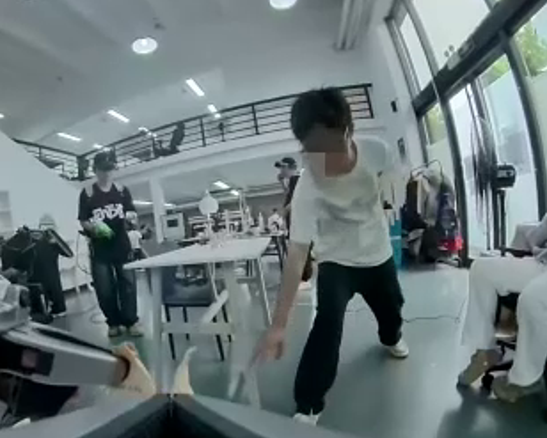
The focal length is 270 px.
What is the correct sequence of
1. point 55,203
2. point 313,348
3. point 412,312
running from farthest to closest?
point 55,203, point 412,312, point 313,348

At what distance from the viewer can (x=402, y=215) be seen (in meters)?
4.579

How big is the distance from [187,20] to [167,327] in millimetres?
6598

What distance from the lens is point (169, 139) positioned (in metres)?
6.499

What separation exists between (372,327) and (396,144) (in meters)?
4.155

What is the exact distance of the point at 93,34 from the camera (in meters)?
4.734

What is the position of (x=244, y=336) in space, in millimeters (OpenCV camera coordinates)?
(-101, 476, 1037)

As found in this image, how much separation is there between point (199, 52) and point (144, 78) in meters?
1.618

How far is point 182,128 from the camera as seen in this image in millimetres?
6506

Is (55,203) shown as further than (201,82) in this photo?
No

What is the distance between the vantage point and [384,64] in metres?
4.941

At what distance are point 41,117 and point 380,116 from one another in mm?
8946

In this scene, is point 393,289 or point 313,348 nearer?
point 313,348

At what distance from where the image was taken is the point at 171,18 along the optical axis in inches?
200.67

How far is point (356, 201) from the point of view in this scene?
3.859 ft

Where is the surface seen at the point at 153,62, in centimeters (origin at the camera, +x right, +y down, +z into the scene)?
(-267.9, -404.3, 595.2)

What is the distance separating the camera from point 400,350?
1.550 metres

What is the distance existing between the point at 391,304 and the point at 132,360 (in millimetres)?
1449

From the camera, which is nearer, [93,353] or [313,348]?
[93,353]

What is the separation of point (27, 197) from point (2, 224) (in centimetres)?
68.7

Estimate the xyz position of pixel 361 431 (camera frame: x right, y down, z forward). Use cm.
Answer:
(43.3, 84.8, 95.3)

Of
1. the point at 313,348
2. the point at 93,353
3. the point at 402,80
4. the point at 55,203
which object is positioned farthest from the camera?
the point at 402,80

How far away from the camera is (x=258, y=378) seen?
1.360 metres
